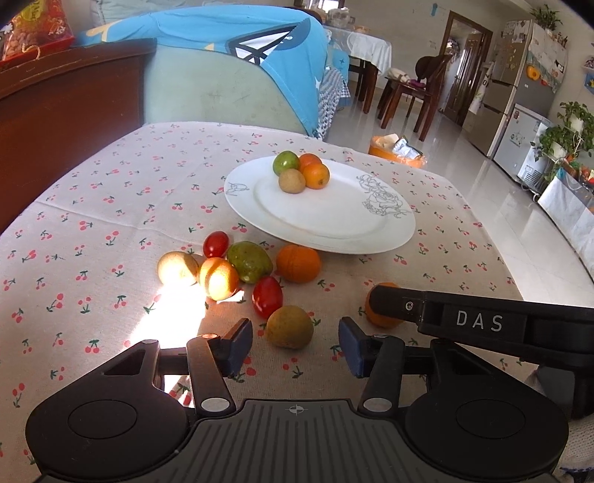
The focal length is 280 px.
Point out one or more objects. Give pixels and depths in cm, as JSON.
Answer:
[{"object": "brownish-green fruit", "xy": [290, 327], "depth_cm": 16.1}, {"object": "plate", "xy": [401, 234], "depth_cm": 25.5}, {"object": "green fruit", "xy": [250, 261], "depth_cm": 19.4}, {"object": "red tomato", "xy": [267, 296], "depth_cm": 18.1}]

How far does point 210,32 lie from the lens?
1.066ft

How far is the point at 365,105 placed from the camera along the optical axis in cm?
229.4

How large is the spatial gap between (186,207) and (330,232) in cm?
14.3

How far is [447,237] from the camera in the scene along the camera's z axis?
0.996 ft

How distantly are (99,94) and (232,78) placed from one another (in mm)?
221

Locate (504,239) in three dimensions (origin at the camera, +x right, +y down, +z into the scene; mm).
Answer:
(1145, -100, 1224)

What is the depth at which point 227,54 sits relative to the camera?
35.2 centimetres

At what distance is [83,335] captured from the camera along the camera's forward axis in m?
0.141

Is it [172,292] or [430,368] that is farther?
[172,292]

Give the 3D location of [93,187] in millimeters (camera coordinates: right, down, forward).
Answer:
(-240, -83, 253)

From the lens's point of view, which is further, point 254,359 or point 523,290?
point 523,290

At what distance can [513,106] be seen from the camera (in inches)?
71.98

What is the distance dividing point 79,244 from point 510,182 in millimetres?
2985

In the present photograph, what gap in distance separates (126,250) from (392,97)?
2.246 m

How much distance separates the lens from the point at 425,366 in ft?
0.284

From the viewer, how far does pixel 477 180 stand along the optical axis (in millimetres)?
1779

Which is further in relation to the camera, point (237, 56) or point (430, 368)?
point (237, 56)
